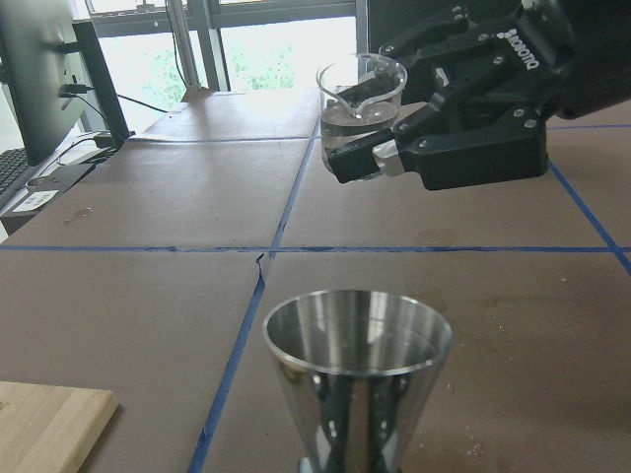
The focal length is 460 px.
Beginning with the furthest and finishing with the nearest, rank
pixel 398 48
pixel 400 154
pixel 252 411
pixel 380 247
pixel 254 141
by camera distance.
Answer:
pixel 254 141 → pixel 380 247 → pixel 252 411 → pixel 398 48 → pixel 400 154

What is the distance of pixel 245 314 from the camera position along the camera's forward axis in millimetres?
478

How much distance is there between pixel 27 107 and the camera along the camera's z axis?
2.533 ft

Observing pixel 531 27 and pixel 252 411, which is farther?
pixel 252 411

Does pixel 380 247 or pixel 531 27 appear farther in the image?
pixel 380 247

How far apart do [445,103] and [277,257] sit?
0.377 meters

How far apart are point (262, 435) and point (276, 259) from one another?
0.788 ft

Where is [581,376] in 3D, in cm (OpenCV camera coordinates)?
(21.9, 11.4, 37.7)

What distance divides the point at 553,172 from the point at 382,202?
272mm

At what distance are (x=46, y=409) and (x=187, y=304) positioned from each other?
0.167 m

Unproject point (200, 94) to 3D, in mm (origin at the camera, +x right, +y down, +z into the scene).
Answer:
(-314, -396, 1250)

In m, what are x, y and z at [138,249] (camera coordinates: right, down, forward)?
(-0.235, 0.014, 0.607)

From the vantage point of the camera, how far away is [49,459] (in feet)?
1.087

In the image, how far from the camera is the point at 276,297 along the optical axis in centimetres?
49.9

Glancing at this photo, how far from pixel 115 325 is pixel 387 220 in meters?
0.355

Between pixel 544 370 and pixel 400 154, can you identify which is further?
pixel 544 370

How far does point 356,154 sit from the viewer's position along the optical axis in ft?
0.761

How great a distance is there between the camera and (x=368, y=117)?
22.9 centimetres

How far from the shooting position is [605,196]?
62.2 centimetres

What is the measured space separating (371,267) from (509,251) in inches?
6.38

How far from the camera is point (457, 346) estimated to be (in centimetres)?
41.8

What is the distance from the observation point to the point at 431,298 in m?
0.476

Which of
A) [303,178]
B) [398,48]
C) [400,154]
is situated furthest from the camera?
[303,178]
